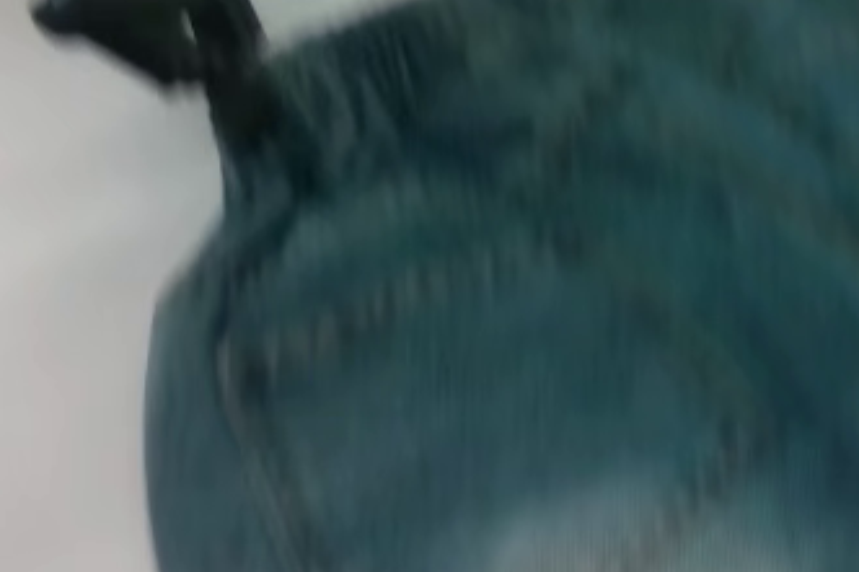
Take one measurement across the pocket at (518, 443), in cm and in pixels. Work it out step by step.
True size ≈ 11.6 cm
Edges: (272, 534), (734, 365)
Size in the image = √((734 - 272)² + (534 - 365)²) = 492 px
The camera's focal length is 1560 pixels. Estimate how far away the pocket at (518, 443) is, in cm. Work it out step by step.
Depth = focal length · true size / size in the image = 1560 · 11.6 / 492 = 36.8 cm
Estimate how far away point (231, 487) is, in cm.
38.2
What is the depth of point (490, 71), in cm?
51.3
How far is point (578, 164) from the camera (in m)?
0.467
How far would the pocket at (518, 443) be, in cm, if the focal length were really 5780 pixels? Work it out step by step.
Depth = focal length · true size / size in the image = 5780 · 11.6 / 492 = 136.3 cm
